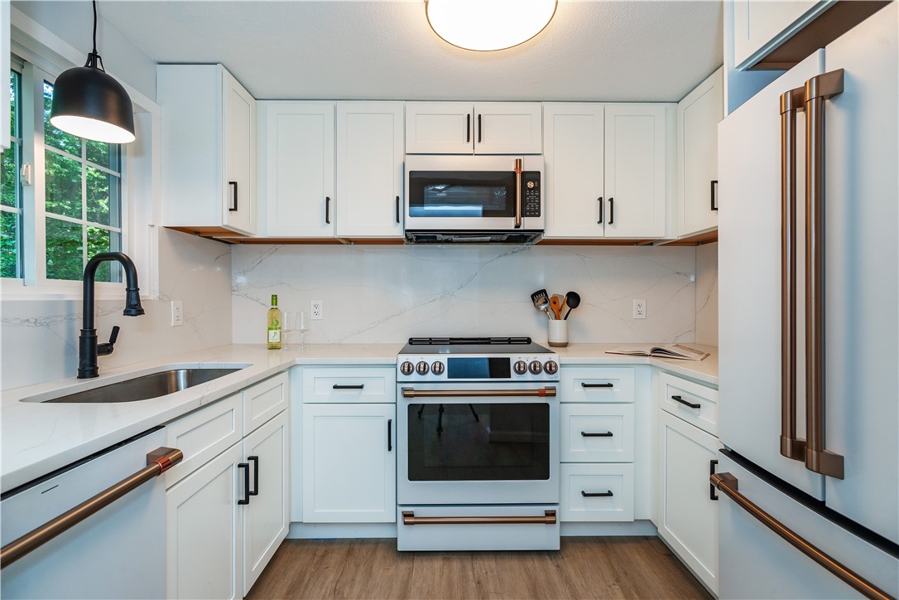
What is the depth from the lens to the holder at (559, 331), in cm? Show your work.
Edge pixels: (558, 319), (558, 347)
True span across the line of sight ≈ 16.7 cm
Apparent span = 347 - 319 = 28 px
Focal length ≈ 400 px
Depth = focal length × true span / apparent span = 400 × 16.7 / 28 = 238.6 cm
